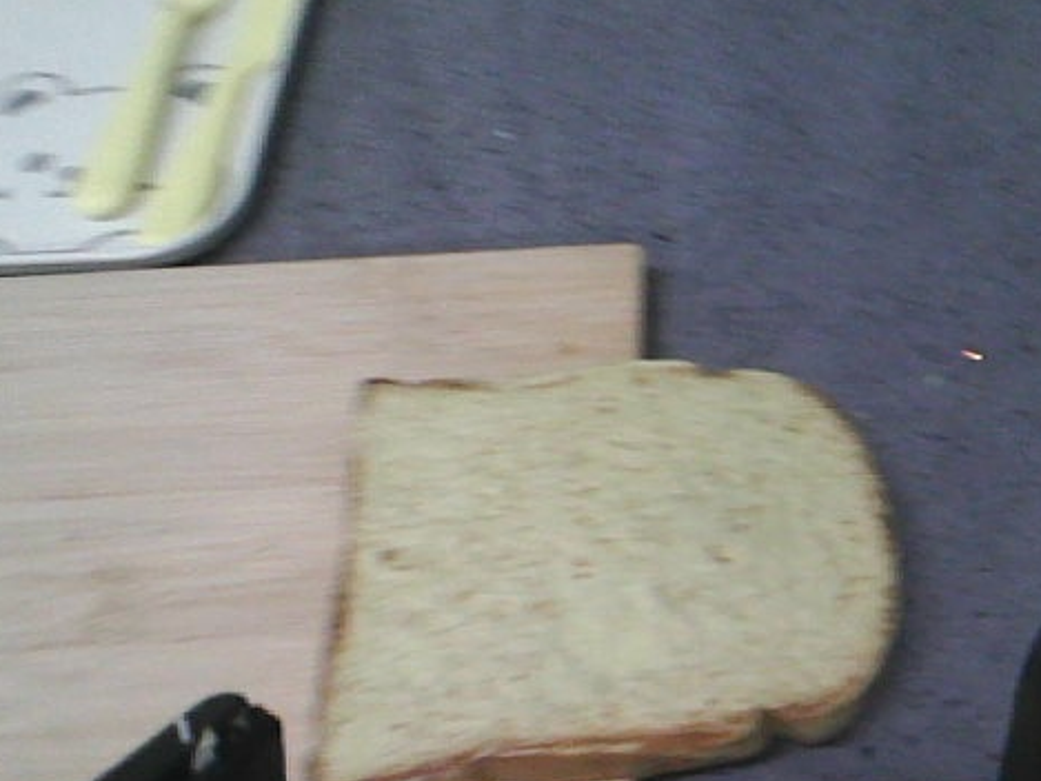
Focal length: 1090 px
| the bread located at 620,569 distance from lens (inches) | 11.0 |
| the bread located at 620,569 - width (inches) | 5.6 |
